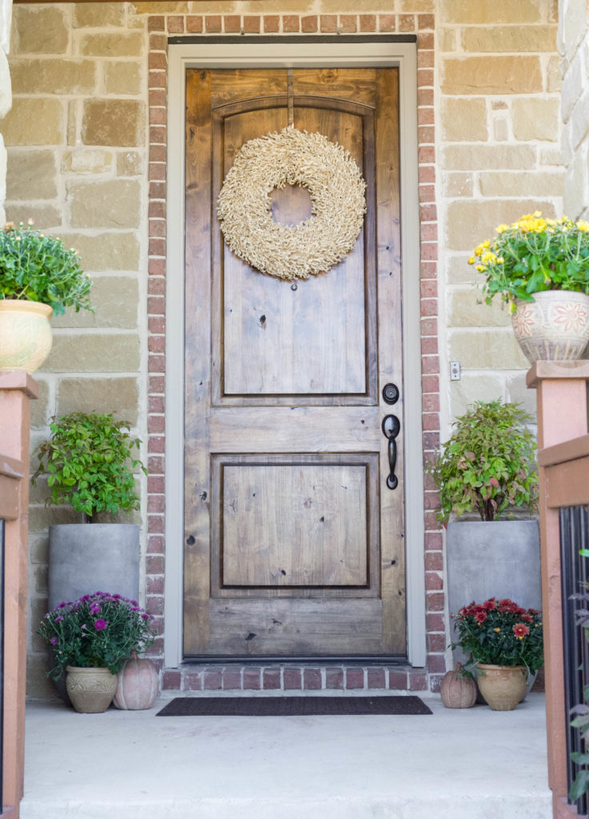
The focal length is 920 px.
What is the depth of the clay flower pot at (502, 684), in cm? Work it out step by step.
Endpoints: (476, 683), (527, 683)
Actual span ~ 18.4 cm
Span in pixels = 527 - 476 = 51 px
Distance = focal length * actual span / span in pixels = 920 * 18.4 / 51 = 331.9 cm
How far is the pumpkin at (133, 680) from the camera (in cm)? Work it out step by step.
Endpoints: (136, 657), (136, 710)
Actual span ~ 20.0 cm
Span in pixels = 710 - 657 = 53 px
Distance = focal length * actual span / span in pixels = 920 * 20.0 / 53 = 347.2 cm
